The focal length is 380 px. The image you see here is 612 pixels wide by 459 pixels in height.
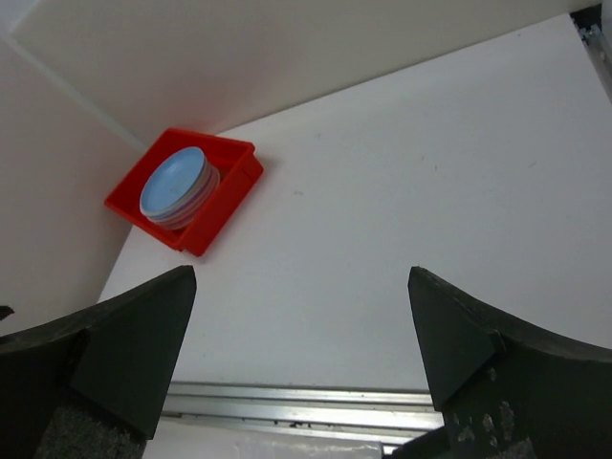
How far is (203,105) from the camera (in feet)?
3.414

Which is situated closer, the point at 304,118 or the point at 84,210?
the point at 304,118

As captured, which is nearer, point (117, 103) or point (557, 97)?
point (557, 97)

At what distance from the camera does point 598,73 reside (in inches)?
24.12

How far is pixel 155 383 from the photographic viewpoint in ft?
0.373

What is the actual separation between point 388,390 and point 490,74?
2.011 ft

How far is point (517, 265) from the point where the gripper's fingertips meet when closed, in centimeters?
45.1

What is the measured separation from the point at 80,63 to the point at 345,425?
3.475 ft

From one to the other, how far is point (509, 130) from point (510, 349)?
25.80 inches

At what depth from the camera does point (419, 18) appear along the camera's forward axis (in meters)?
0.776

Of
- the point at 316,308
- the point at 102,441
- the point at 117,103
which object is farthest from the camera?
the point at 117,103

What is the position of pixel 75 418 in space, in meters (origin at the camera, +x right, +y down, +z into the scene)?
(-0.049, 0.039, 0.076)

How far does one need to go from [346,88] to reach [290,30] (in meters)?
0.194

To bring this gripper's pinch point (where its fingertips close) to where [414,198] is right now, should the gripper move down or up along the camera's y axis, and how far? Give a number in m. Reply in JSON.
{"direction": "up", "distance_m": 0.068}

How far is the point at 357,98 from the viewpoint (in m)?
0.881

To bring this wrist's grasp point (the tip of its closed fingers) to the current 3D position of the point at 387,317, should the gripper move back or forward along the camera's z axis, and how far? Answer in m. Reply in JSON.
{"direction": "forward", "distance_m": 0.401}

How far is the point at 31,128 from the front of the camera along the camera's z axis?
3.031 ft

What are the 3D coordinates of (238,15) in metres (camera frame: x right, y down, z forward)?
(-0.167, -0.463, 0.817)

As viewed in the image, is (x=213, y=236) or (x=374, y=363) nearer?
(x=374, y=363)

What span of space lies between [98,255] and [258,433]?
2.366 feet

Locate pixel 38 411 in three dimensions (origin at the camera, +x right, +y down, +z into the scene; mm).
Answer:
(-50, 33, 67)

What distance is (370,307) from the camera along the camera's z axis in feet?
1.878

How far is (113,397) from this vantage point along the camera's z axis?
0.090m

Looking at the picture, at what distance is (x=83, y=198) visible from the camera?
1004 mm

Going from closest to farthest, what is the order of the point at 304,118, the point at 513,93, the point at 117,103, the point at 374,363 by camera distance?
the point at 374,363 → the point at 513,93 → the point at 304,118 → the point at 117,103

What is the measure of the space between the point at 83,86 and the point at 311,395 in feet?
3.348

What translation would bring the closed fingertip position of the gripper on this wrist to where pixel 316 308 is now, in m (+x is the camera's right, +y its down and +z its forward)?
(0.008, 0.115, 0.468)
